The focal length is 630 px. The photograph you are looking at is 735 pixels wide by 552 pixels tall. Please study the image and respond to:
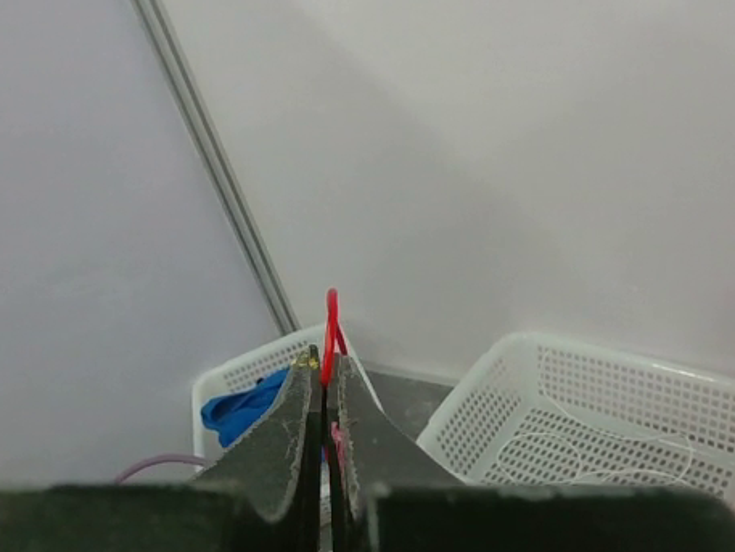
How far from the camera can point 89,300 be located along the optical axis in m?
0.857

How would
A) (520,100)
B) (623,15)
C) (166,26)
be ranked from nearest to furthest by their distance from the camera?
(623,15) → (520,100) → (166,26)

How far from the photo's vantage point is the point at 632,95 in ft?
2.098

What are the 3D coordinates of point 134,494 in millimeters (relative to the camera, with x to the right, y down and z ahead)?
(-13, 12, 33)

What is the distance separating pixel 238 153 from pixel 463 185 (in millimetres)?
378

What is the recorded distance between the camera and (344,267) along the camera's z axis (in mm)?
1014

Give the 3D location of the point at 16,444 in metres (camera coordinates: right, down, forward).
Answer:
(-0.456, 0.220, 0.788)

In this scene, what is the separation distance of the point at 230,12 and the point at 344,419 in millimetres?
842

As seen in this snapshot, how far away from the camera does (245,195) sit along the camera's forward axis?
3.396ft

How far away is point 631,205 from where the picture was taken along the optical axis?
70.8 centimetres

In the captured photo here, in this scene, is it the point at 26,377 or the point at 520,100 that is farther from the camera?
the point at 26,377

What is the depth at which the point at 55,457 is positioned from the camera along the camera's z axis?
32.76 inches

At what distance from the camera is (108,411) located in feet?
2.933

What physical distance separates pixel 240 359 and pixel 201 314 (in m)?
0.098

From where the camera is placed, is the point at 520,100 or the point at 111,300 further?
the point at 111,300

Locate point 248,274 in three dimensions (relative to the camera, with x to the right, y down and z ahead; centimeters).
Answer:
(-21.0, -0.3, 109.9)

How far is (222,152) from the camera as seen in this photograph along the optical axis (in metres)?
0.998

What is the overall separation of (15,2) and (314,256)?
54.3 cm

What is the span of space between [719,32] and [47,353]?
2.755ft

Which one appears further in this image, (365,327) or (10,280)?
(365,327)

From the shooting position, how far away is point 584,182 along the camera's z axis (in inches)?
28.35

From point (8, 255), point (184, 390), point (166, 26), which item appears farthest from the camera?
point (184, 390)

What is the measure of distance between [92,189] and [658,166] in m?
0.704
